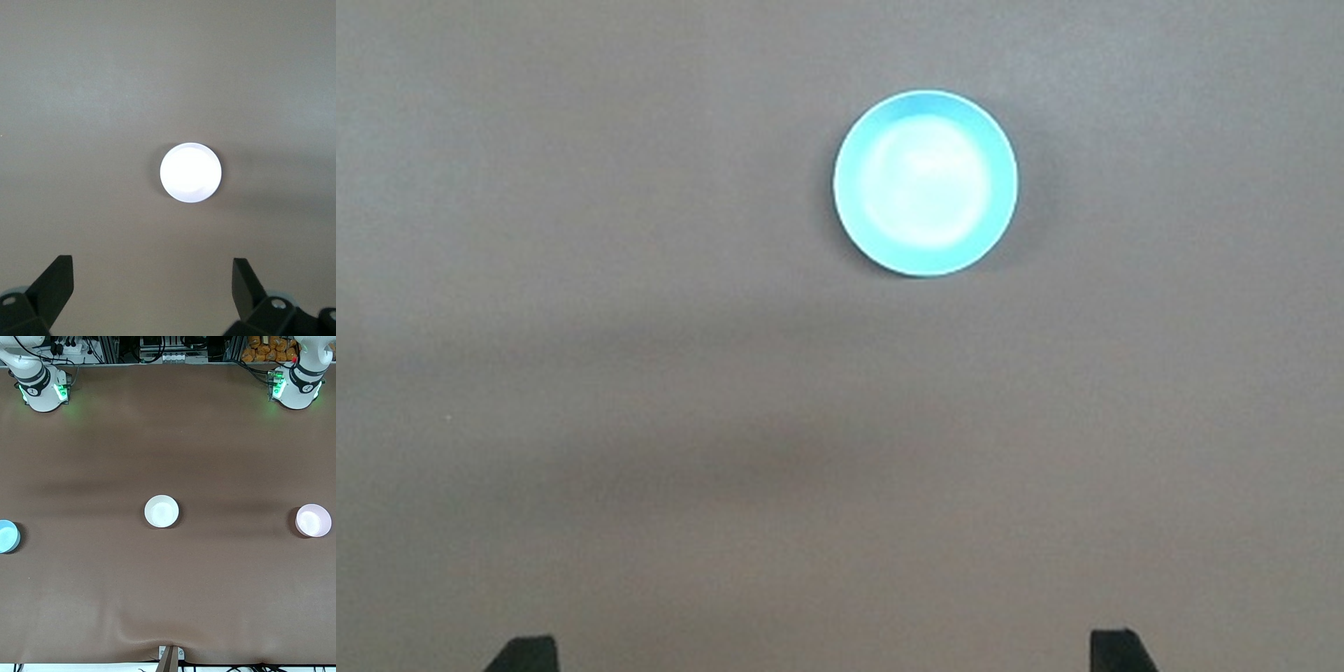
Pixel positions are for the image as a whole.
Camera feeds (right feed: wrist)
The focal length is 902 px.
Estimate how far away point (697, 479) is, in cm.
67.2
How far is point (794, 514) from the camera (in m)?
0.675
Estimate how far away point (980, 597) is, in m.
0.681
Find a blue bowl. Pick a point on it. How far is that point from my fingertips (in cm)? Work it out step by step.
Where the fingertips would meet: pixel (825, 647), depth ~ 16.4 cm
Blue bowl: pixel (927, 182), depth ~ 62.7 cm
Ahead = object depth - fingertip depth = 62.7 - 16.4 = 46.3 cm
Right of the fingertips ~ 4.0 cm
Down from the fingertips ~ -15.5 cm
Total distance = sqrt(ahead**2 + right**2 + down**2) = sqrt(46.3**2 + 4.0**2 + (-15.5)**2) = 49.0 cm
